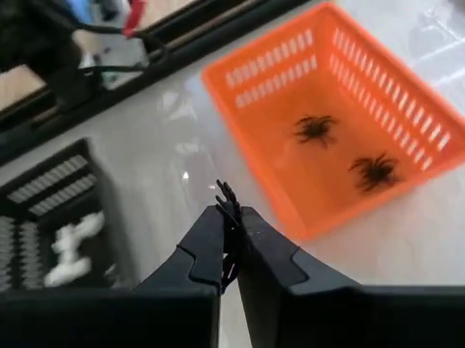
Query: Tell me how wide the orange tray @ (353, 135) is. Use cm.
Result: About 11.0 cm across.
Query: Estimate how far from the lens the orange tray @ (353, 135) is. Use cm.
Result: Close to 23.6 cm.
